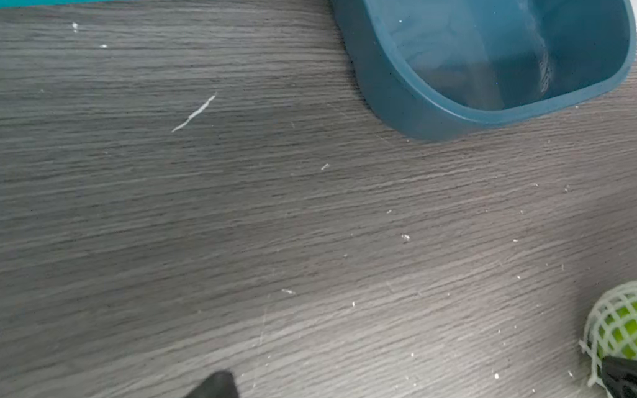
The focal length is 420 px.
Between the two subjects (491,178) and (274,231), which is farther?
(491,178)

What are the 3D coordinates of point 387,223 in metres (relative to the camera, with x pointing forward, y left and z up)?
(0.214, -0.036, -0.011)

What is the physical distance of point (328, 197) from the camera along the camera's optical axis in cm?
21.1

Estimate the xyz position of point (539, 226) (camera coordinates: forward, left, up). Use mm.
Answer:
(230, -134, -17)

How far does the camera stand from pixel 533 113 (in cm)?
16.6

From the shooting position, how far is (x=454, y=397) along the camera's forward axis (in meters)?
0.204

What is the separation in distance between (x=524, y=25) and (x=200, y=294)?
0.790 feet

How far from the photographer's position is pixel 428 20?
0.238 meters

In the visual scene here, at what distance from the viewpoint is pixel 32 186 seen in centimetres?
19.2

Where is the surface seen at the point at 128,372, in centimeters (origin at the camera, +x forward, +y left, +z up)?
(18.6, 6.6, -5.9)

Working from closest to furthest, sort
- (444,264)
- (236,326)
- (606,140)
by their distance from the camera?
(236,326)
(444,264)
(606,140)

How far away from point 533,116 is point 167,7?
0.176 meters

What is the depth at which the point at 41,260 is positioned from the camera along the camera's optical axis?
188mm

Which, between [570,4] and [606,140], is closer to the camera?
[570,4]

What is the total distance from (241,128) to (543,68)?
0.627ft

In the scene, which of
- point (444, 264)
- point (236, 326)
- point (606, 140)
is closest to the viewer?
point (236, 326)

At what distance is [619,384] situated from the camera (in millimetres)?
181

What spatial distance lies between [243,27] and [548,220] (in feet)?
0.656

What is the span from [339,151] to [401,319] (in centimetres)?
8.4

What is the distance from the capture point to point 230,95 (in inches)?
8.34

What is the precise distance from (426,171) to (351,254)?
0.196 ft

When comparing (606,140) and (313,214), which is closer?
(313,214)

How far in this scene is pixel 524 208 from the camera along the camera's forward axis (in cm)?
23.0
